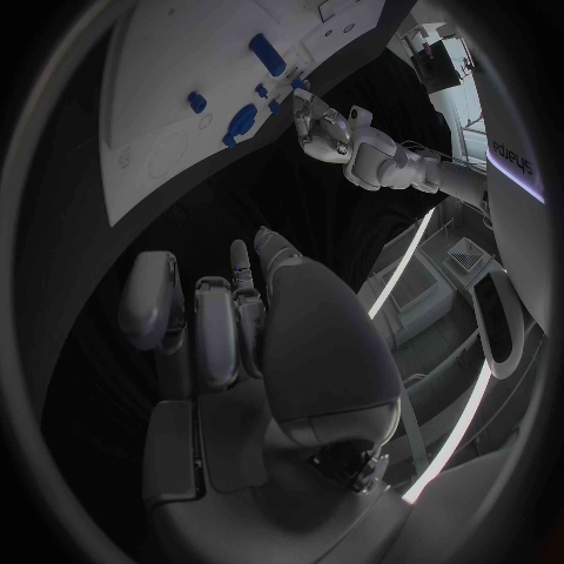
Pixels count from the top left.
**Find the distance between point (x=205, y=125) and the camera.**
16.5cm.

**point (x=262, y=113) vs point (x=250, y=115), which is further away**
Point (x=262, y=113).

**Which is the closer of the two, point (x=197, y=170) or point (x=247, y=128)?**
Point (x=247, y=128).

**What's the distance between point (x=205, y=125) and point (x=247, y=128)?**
10.5cm.

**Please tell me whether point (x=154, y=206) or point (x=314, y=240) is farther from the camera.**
Point (x=314, y=240).

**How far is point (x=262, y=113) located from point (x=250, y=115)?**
9.1cm.

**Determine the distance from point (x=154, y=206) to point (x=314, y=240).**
80.4cm.

